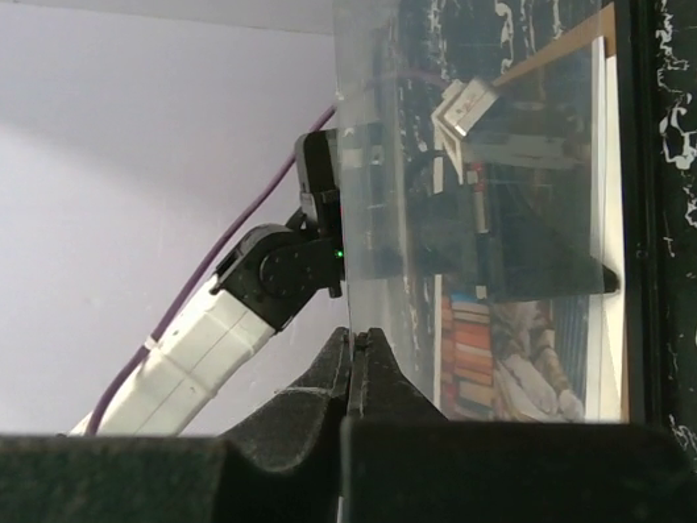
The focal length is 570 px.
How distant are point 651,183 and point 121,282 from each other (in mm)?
682

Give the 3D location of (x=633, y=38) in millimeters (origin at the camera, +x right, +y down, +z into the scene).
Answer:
(189, -148, 369)

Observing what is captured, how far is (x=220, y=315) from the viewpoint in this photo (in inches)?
15.88

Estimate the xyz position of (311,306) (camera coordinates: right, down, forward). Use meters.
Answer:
(-0.054, 0.067, 0.862)

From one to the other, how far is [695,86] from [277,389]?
65.7 centimetres

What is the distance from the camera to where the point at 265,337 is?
16.32 inches

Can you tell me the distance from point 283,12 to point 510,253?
72.1 cm

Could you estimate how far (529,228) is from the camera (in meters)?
0.293

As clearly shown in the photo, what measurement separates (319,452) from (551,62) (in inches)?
11.09

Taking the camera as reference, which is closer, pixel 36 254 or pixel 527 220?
pixel 527 220

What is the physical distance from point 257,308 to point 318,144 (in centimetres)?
12.8

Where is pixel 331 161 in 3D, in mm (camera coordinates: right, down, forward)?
(-12, -74, 428)

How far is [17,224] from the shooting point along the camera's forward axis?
78.9 cm

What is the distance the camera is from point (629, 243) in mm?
378

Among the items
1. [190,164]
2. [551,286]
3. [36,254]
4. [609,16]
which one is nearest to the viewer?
[551,286]

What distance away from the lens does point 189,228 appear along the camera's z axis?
0.842 m

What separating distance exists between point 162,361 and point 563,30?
328 millimetres

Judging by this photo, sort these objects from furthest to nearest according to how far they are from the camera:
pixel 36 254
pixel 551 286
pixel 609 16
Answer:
pixel 36 254 → pixel 609 16 → pixel 551 286

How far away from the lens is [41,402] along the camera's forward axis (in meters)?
0.760

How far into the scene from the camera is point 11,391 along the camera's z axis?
0.754 m

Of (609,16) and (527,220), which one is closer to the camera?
(527,220)

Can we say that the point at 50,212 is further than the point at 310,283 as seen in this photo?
Yes

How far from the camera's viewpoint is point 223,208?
2.817ft
